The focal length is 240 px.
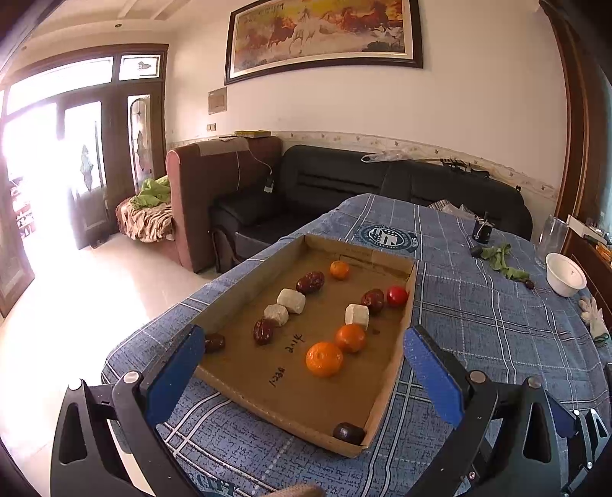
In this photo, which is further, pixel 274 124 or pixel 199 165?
pixel 274 124

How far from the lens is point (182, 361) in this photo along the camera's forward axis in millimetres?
79

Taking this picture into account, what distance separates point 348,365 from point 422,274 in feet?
0.82

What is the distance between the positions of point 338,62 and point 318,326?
6.314 ft

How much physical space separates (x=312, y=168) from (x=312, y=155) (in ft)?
0.36

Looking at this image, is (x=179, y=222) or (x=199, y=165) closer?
(x=199, y=165)

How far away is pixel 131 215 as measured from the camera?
1.81 meters

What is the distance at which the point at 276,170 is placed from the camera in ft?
5.78

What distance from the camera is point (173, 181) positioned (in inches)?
50.61

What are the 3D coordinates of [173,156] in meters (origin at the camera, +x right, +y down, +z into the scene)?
(-0.807, -0.615, 1.189)

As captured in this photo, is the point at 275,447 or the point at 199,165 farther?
the point at 199,165

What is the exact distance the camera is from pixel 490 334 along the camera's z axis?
257mm

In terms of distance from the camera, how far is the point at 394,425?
168mm

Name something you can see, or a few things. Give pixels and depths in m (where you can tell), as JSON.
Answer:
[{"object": "red tomato", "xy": [396, 296], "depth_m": 0.305}, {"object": "shallow cardboard tray", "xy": [399, 336]}, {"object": "dark fruit", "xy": [348, 432], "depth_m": 0.150}]

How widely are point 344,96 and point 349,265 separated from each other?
5.462ft

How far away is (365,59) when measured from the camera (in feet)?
4.08

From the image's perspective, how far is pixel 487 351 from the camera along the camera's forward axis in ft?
0.76

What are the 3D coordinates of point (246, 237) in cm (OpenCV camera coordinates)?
(-33.4, -11.5, 133.5)
